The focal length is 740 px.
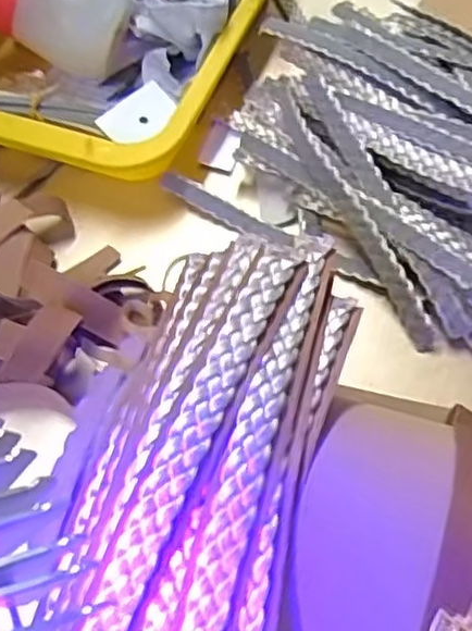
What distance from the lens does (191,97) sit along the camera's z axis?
43.6cm

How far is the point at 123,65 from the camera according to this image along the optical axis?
0.50 meters

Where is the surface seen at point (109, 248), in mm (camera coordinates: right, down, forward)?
(-74, -39, 429)

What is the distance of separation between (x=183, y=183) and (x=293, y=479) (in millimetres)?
248

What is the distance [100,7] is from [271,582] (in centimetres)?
38.6

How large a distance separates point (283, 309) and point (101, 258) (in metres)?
0.19

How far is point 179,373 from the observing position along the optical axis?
0.24m

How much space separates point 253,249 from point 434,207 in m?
0.17

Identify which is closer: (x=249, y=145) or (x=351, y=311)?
(x=351, y=311)

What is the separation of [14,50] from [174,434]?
38.3 centimetres

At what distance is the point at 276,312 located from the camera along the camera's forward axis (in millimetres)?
259

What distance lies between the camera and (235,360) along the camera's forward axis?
24.2cm

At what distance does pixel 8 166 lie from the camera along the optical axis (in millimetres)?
472

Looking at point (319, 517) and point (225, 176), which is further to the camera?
point (225, 176)

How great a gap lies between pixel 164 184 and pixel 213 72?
0.07m

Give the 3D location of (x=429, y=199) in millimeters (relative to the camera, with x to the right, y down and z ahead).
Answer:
(107, -64, 411)

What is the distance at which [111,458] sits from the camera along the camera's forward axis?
24.2cm

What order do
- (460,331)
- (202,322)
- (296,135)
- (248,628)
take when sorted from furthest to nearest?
(296,135) > (460,331) > (202,322) > (248,628)

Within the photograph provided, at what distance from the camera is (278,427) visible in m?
0.24

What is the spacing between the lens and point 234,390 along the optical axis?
23.8 cm

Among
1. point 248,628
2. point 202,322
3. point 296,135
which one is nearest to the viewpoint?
point 248,628

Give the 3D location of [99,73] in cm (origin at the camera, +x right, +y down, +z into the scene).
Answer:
(-9.2, -16.3, 49.4)
